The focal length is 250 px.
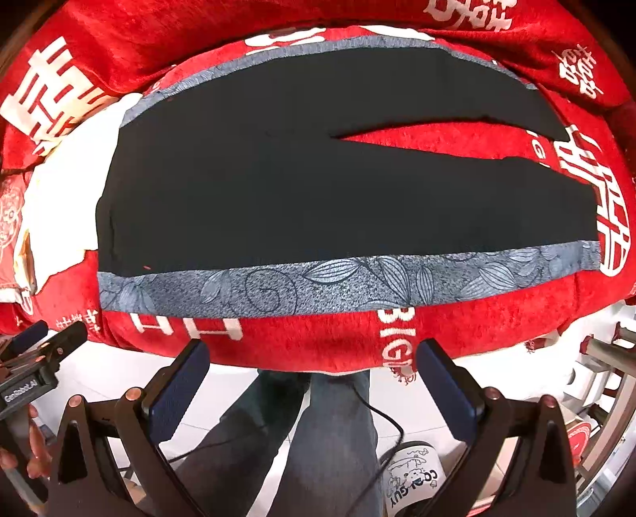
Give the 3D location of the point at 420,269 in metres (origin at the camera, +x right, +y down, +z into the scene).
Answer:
(0.098, -0.001, 0.208)

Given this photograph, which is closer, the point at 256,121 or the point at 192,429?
the point at 256,121

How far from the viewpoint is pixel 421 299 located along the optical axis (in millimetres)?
216

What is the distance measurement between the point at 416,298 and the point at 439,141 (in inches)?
6.82

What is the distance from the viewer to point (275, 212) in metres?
0.220

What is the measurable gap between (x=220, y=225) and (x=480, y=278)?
10.48 inches

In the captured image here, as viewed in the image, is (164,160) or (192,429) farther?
(192,429)

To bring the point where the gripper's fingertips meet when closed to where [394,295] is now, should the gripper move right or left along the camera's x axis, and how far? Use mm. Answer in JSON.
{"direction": "right", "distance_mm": 74}

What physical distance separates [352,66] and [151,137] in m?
0.287

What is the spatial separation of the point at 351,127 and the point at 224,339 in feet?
0.909

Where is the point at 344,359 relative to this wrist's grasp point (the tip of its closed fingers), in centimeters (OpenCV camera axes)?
(3.5, 6.2, 12.8)

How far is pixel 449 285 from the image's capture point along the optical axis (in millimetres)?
212

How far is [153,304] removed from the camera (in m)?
0.249

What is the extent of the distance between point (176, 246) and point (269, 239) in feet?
0.352

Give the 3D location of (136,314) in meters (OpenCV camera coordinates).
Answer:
(-0.245, 0.061, 0.273)

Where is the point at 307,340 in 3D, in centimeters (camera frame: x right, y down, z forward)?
(-0.4, 7.4, 25.1)

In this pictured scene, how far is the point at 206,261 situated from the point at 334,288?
0.129m

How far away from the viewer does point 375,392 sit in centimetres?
73.8

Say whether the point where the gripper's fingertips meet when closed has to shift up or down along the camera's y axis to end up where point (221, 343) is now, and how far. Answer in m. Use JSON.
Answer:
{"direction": "down", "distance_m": 0.050}

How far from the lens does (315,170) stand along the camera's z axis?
223mm

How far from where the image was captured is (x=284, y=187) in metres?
0.221

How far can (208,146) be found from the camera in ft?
0.772

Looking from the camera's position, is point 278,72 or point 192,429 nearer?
point 278,72

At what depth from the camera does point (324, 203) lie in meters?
0.218

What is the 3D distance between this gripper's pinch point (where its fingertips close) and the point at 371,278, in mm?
103
